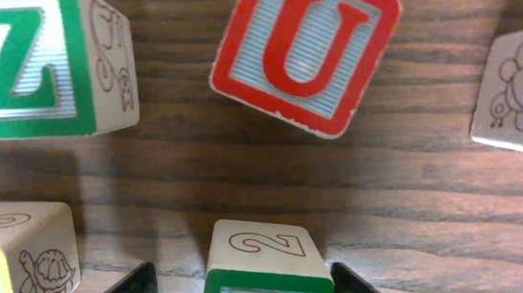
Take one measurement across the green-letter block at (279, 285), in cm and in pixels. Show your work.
True size: about 3.0 cm
Opposite edges: (206, 280), (332, 290)
Apparent size = sqrt((332 - 206)^2 + (290 - 280)^2) = 126 px
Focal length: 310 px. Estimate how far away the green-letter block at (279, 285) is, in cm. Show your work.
Distance = focal length * true size / apparent size = 310 * 3.0 / 126 = 7.4 cm
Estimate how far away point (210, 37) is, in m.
0.09
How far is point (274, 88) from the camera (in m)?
0.06
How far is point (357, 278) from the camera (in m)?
0.08
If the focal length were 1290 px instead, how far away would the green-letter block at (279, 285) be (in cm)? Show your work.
Distance = focal length * true size / apparent size = 1290 * 3.0 / 126 = 30.7 cm
